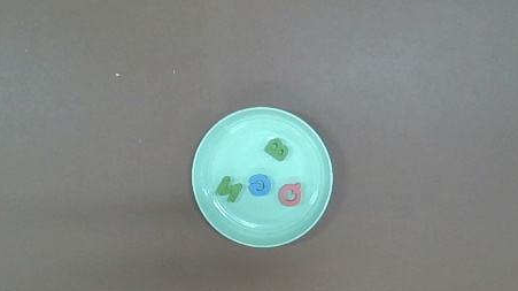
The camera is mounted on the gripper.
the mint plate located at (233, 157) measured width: 19.9 cm
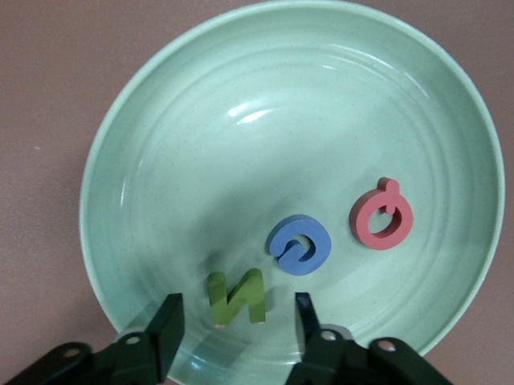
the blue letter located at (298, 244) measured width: 3.0 cm
